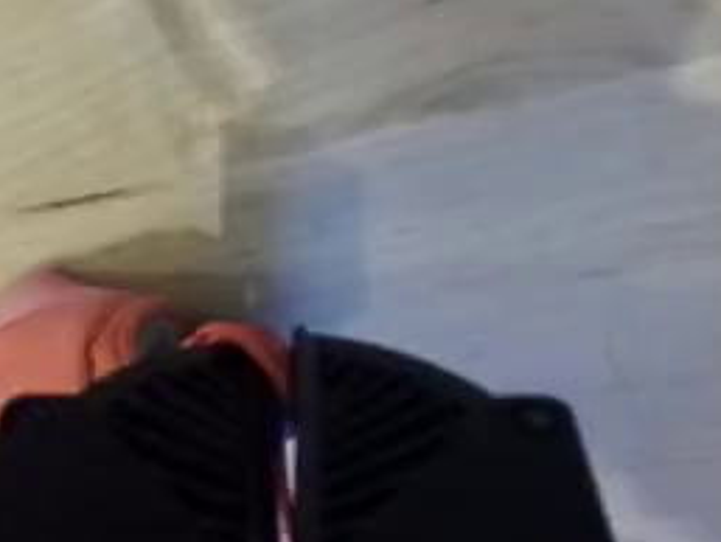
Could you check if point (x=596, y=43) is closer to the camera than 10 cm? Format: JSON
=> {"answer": false}
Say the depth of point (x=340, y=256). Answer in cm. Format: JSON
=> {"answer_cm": 25}
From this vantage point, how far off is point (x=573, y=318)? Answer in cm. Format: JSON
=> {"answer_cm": 25}
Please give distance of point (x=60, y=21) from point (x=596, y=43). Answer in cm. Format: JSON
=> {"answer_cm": 12}
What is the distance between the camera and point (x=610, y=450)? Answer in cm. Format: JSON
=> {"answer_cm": 27}
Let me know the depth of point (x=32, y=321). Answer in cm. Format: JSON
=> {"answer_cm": 24}
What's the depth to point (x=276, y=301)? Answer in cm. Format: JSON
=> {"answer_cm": 26}
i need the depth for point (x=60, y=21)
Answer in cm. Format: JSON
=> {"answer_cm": 23}
